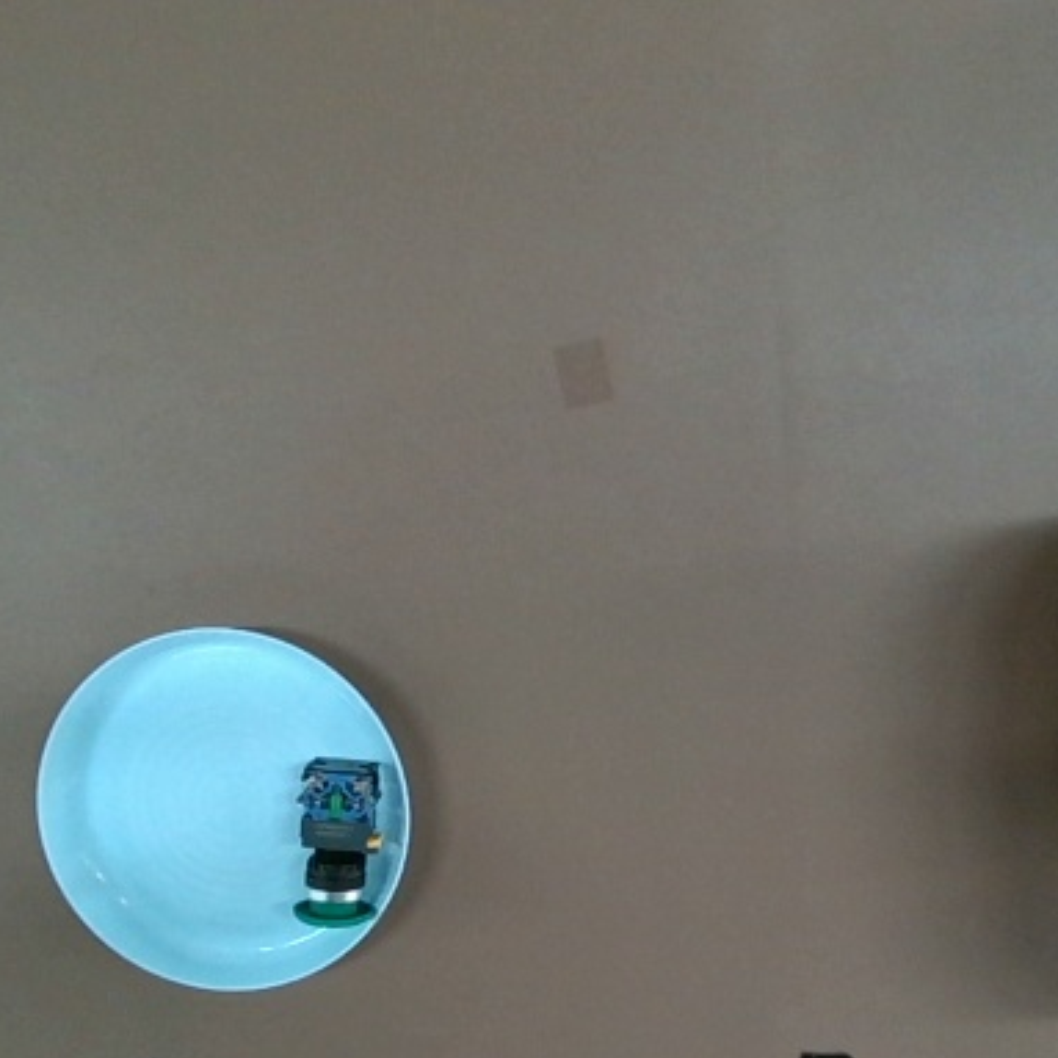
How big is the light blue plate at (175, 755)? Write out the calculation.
True size ≈ 18.4 cm
Edges: (40, 809), (407, 809)
Size in the image = 407 - 40 = 367 px
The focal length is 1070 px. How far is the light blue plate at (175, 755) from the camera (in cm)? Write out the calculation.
Distance = focal length × true size / size in the image = 1070 × 18.4 / 367 = 53.6 cm
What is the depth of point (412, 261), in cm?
50.1
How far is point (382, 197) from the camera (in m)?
0.497
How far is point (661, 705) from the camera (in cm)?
53.2
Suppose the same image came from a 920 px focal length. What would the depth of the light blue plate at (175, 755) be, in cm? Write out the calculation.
Distance = focal length × true size / size in the image = 920 × 18.4 / 367 = 46.1 cm
